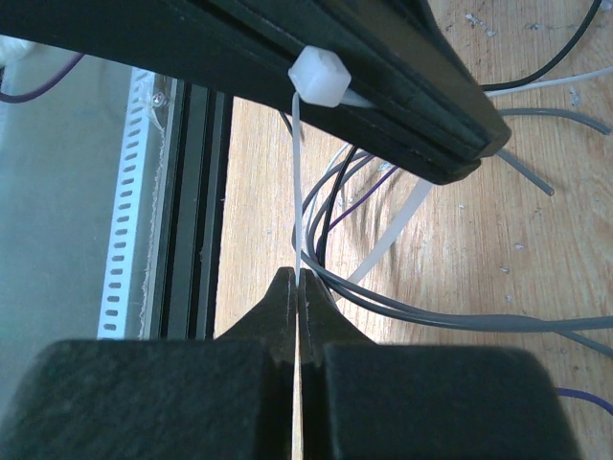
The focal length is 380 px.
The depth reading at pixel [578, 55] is fifteen centimetres.
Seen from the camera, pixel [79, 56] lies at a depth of forty centimetres.
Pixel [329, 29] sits six centimetres from the camera.
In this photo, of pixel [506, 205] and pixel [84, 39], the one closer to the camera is pixel [84, 39].
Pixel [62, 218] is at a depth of thirty-eight centimetres.
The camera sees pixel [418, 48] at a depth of seven centimetres.
